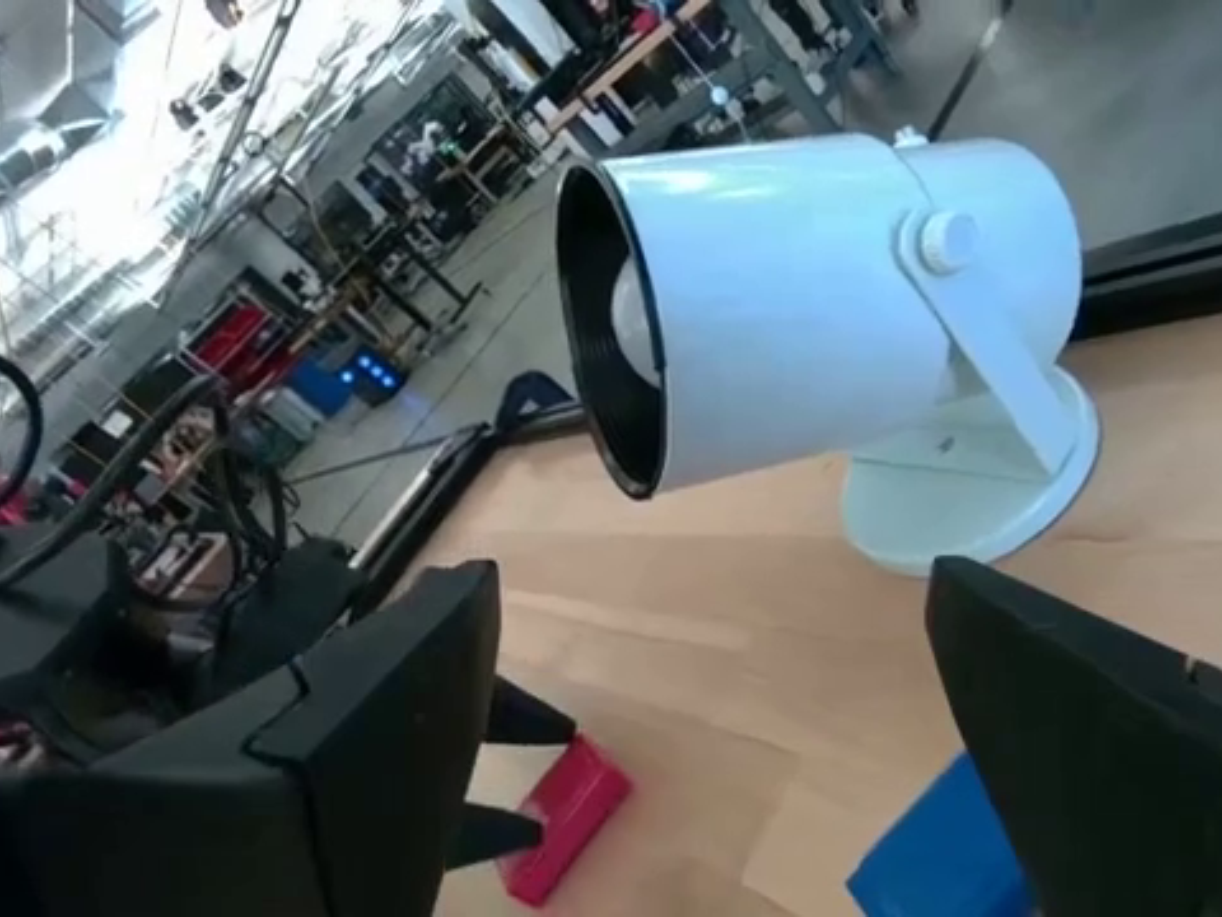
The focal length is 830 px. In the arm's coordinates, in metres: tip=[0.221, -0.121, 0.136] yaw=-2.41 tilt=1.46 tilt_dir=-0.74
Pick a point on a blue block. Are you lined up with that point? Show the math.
Blue block: at (940, 869)
Going straight down, the gripper lands: below the image
Gap right in the image ≈ -0.037 m
Gap up in the image ≈ 0.048 m
Image right, in the arm's axes = (cos(yaw), sin(yaw)) = (cos(-2.41), sin(-2.41)) = (-0.744, -0.668)
Image up, in the arm's axes = (-sin(yaw), cos(yaw)) = (0.668, -0.744)
Move = gap right * image right + gap up * image up = -0.037 * (-0.744, -0.668) + 0.048 * (0.668, -0.744) = (0.060, -0.011) m
Target = tip + move = (0.221, -0.121) + (0.060, -0.011) = (0.281, -0.132) m
Distance to move = sqrt(0.060^2 + (-0.011)^2) = 0.061 m
Lined up (within 0.02 m)? 0.061 >= 0.02, so no
